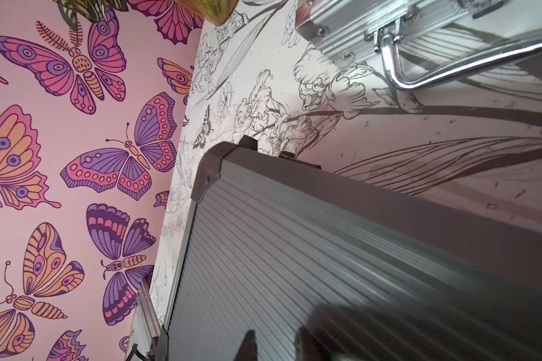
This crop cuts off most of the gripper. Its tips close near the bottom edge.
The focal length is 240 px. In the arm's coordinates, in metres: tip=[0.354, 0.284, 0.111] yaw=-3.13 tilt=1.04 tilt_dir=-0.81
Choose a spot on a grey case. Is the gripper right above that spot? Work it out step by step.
Grey case: pixel (418, 308)
Spot straight below the gripper: (289, 341)
Error right in the image ≈ 0.050 m
Error up in the image ≈ 0.018 m
Image right, in the arm's axes = (cos(yaw), sin(yaw)) = (cos(-3.13), sin(-3.13)) = (-1.000, -0.012)
Image up, in the arm's axes = (-sin(yaw), cos(yaw)) = (0.012, -1.000)
Move = error right × image right + error up × image up = 0.050 × (-1.000, -0.012) + 0.018 × (0.012, -1.000) = (-0.050, -0.019) m
Goal = tip + move = (0.354, 0.284) + (-0.050, -0.019) = (0.304, 0.265) m
Distance to move = √((-0.050)² + (-0.019)²) = 0.053 m
Lined up (within 0.02 m)? 0.053 ≥ 0.02, so no
